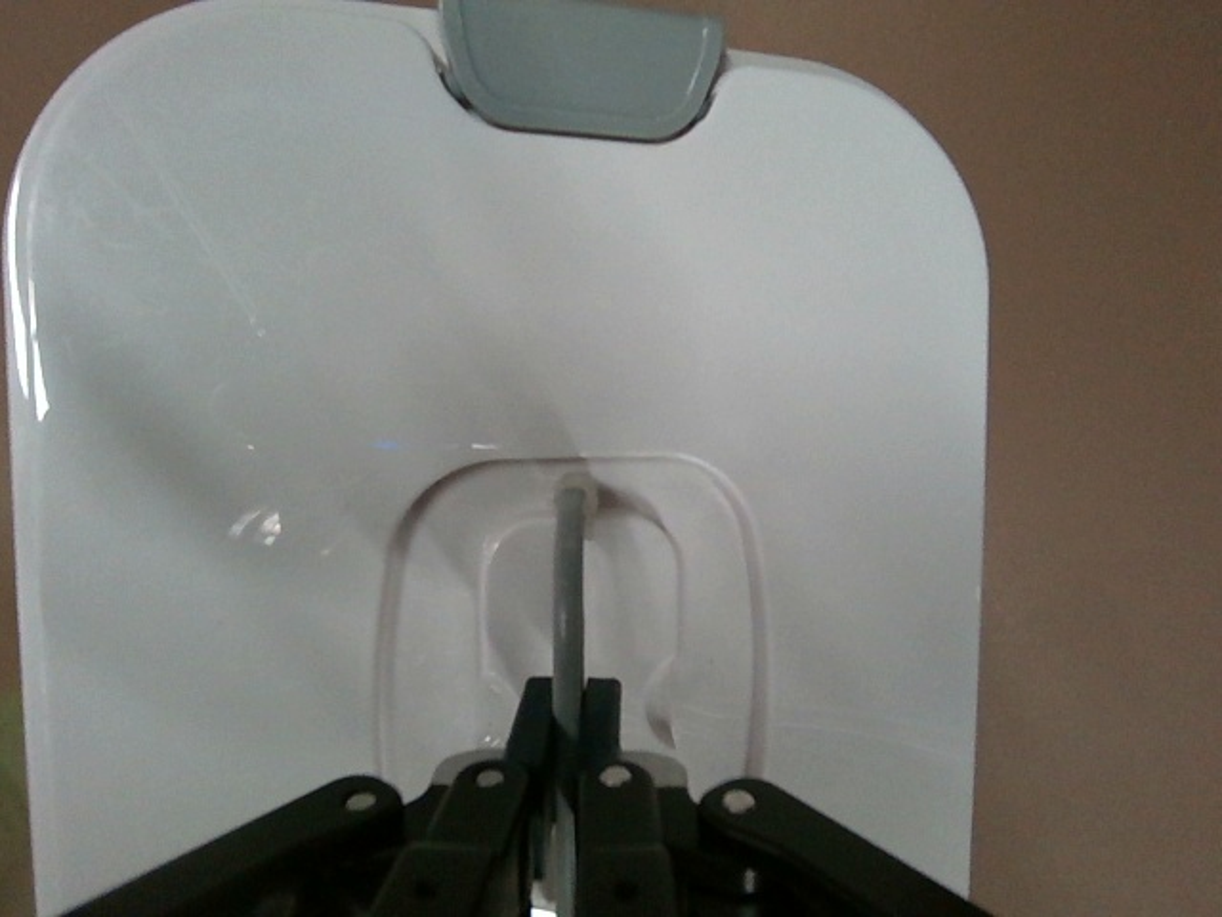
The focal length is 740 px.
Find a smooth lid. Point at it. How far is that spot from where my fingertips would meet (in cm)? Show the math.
Where the fingertips would meet: pixel (570, 746), depth ≈ 16.4 cm
Smooth lid: pixel (251, 381), depth ≈ 16.4 cm
Ahead = object depth − fingertip depth = 16.4 − 16.4 = 0.0 cm
Right of the fingertips ≈ -7.1 cm
Down from the fingertips ≈ -8.1 cm
Distance = √(ahead² + right² + down²) = √(0.0² + (-7.1)² + (-8.1)²) = 10.8 cm
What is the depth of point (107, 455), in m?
0.15
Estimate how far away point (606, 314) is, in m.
0.18
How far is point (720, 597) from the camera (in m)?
0.19
